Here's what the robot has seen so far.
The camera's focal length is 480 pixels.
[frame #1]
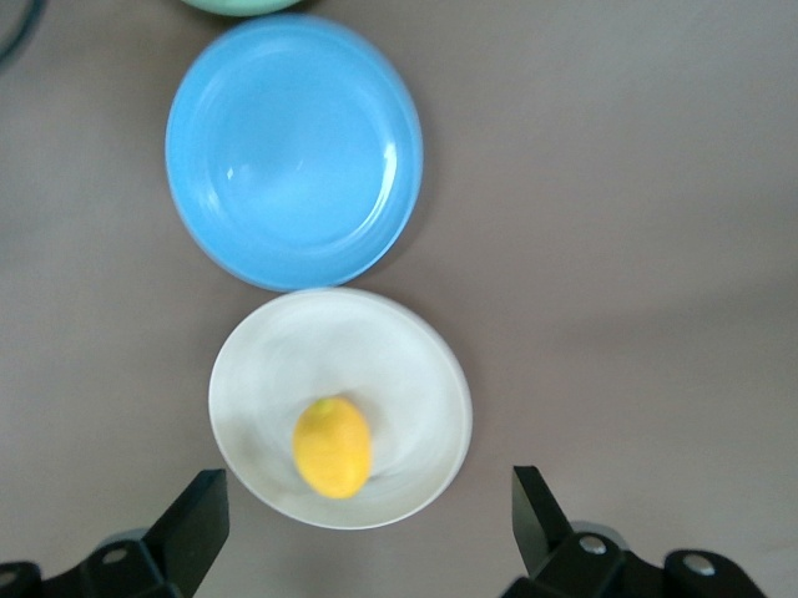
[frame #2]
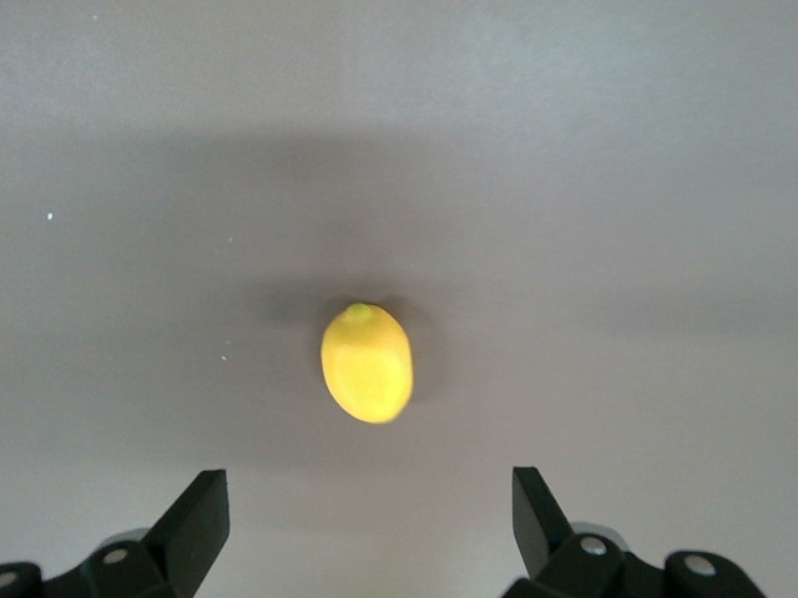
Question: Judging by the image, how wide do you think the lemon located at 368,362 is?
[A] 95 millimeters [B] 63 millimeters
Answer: B

